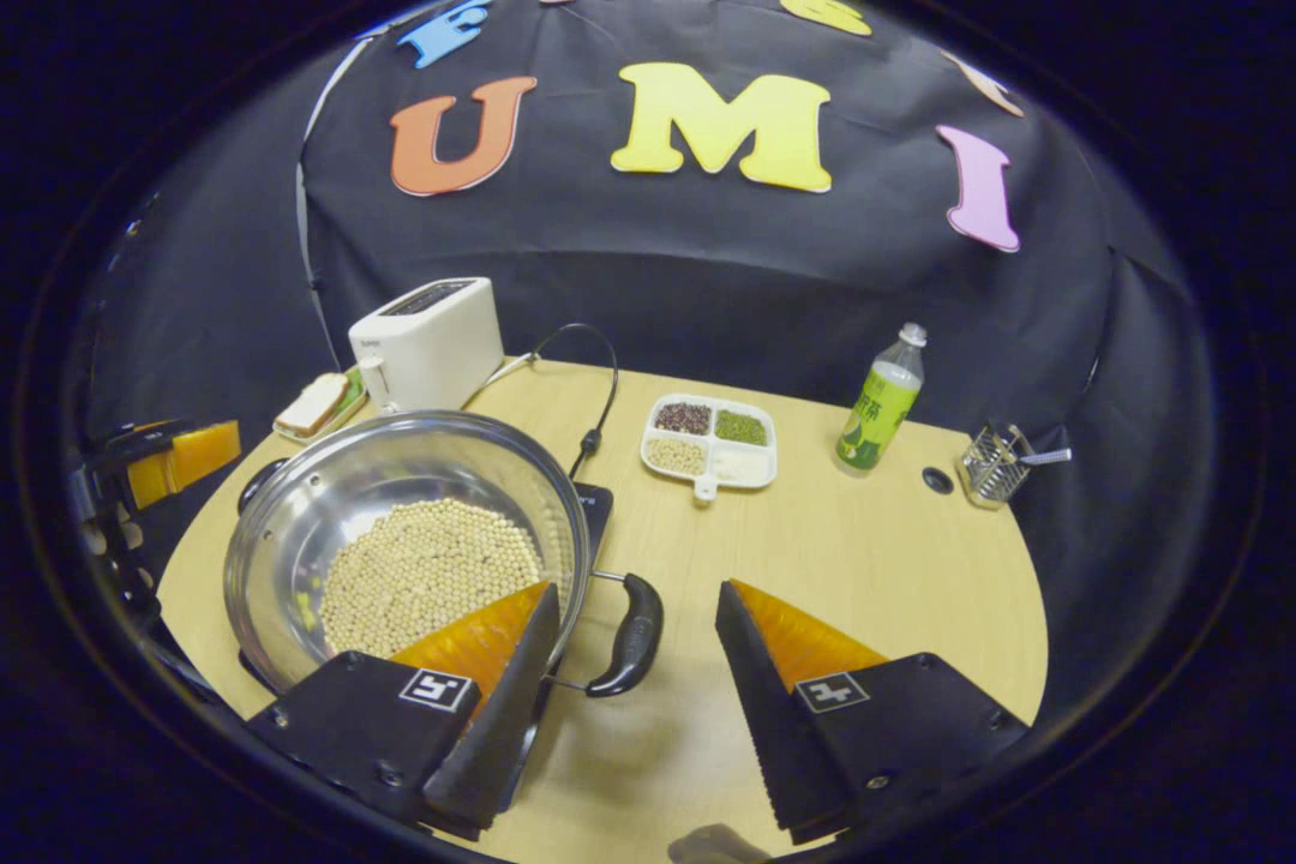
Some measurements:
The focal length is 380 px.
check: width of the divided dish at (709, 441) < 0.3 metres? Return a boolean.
True
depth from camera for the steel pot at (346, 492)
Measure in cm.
Around 26.2 centimetres.
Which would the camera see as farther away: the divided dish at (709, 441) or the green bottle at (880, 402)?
The divided dish, it's more distant.
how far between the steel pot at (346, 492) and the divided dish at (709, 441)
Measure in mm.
It's about 389 millimetres.
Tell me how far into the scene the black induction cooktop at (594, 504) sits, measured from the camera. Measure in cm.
It's 32.6 centimetres away.
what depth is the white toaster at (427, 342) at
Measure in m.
0.383 metres from the camera.
